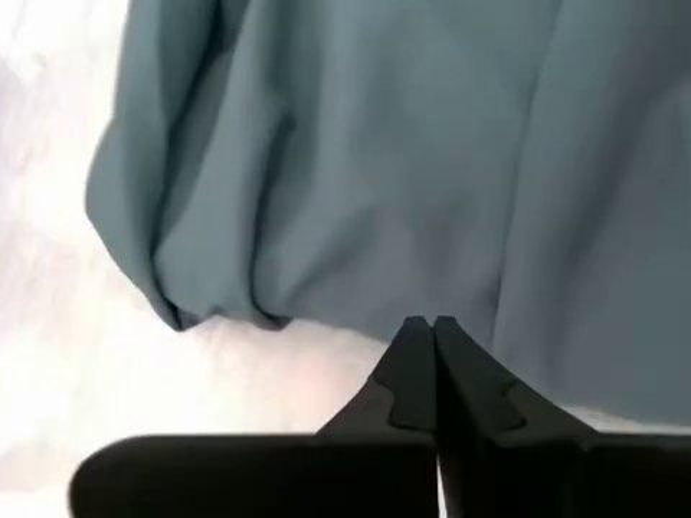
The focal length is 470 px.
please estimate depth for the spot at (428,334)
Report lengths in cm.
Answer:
9.2 centimeters
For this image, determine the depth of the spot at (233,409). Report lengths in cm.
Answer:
22.3 centimeters
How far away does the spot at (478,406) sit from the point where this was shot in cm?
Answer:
6.5 centimeters
